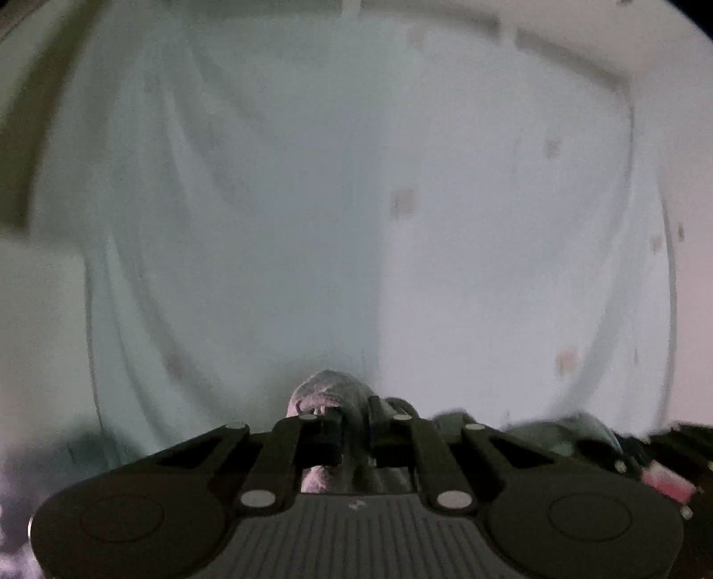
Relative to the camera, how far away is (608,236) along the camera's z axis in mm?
651

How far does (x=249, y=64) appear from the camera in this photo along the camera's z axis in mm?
591

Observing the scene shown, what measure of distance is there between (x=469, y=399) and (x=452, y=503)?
24.40 inches

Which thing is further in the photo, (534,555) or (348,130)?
(348,130)

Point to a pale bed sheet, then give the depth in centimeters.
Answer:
(468, 267), 64.3 centimeters

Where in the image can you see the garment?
(329, 392)

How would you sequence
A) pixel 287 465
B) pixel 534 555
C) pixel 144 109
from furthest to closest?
pixel 144 109
pixel 287 465
pixel 534 555

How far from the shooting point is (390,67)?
2.009 feet

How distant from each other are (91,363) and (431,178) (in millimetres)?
912

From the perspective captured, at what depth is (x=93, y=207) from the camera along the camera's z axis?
609 mm

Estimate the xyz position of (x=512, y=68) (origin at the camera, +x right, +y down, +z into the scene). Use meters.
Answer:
(0.411, -0.671, 0.614)

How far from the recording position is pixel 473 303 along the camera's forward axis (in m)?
0.641

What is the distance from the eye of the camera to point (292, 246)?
0.637 m

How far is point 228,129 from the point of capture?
61.9cm

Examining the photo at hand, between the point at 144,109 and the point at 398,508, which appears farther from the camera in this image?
the point at 144,109

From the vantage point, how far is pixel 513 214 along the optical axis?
25.41 inches

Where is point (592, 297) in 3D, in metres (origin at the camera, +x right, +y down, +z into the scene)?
(0.562, -0.061, 0.647)

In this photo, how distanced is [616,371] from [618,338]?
0.282 feet

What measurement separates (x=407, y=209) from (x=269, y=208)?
28.0 cm
